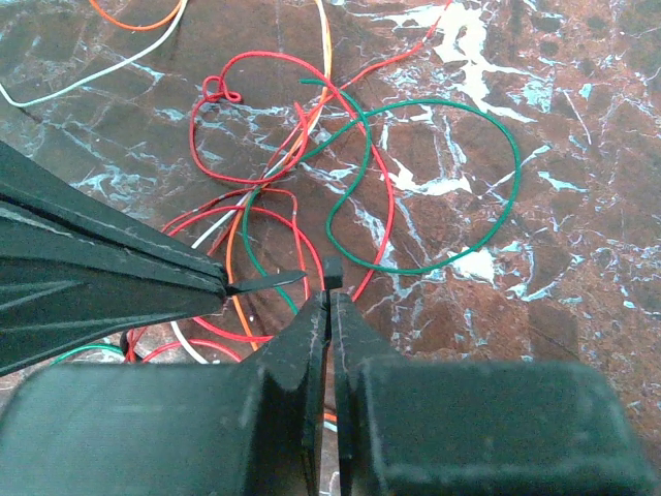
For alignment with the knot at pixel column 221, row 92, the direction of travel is left.
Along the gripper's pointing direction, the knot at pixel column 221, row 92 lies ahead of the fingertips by 12.1 centimetres.
